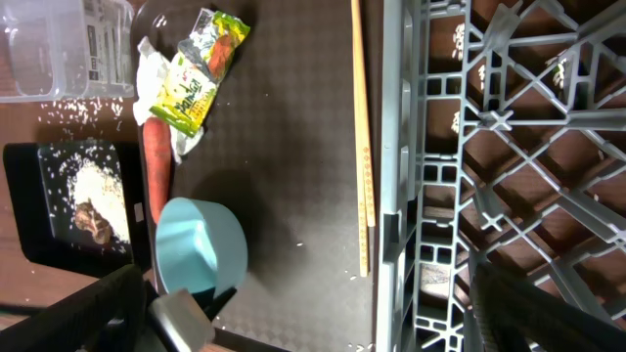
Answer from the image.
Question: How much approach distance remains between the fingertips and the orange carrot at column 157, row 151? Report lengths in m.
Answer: 0.263 m.

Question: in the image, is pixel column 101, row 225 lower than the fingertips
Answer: No.

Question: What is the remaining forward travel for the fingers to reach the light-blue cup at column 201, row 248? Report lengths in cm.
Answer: 21.9 cm.

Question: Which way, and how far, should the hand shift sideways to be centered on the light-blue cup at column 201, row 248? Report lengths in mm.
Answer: Left by 125 mm.

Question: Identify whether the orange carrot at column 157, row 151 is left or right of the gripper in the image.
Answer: Left.

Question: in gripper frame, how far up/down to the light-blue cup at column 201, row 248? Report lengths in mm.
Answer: Down by 155 mm.

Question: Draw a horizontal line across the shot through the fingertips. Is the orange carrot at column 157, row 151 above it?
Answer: Yes.

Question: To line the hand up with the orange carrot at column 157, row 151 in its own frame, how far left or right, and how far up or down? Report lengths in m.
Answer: Left by 0.173 m; down by 0.053 m.

